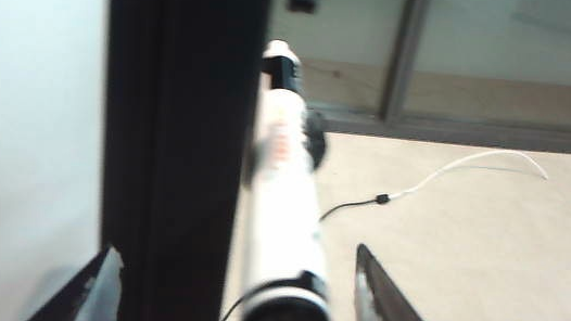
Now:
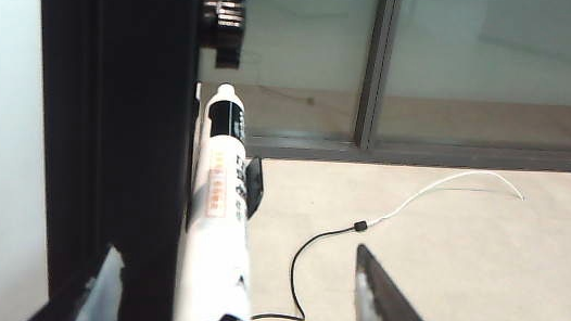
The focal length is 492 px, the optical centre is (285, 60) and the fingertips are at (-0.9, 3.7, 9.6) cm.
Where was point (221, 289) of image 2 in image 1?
[293, 244]
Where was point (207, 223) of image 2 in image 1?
[274, 175]
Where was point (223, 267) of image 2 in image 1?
[293, 221]
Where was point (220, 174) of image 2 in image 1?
[283, 127]
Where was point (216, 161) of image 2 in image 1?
[277, 114]
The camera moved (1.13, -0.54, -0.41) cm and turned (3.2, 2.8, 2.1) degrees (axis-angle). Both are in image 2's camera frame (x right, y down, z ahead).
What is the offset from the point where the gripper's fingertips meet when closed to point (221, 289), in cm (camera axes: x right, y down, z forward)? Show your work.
Same point in image 1: (293, 244)
Lens distortion: small
Corrected for the turn = (293, 244) rotated by (-3.2, -2.8, -2.1) degrees = (276, 276)
Shift in x = 276 - 221 = 55 px
Pixels from centre = 276 - 285 = -9 px
Depth = (focal length * move right - pixels from centre * move ahead) / shift = (492 * 1.13 - (-9) * (-0.41)) / 55 = (555.96 - 3.69) / 55 = 552.27 / 55 = 10.0 cm
Right of the camera = (x - centre x) * depth / focal length = (221 - 285) * 10.0 / 492 = -1.3 cm
Down from the camera = (y - centre y) * depth / focal length = (289 - 60) * 10.0 / 492 = 4.7 cm
From the fingertips = (right, down, depth) - fingertips = (-1.3, 4.7, 10.0) - (-0.9, 3.7, 9.6) = (-0.4, 1.0, 0.4) cm
Between the fingers? maybe
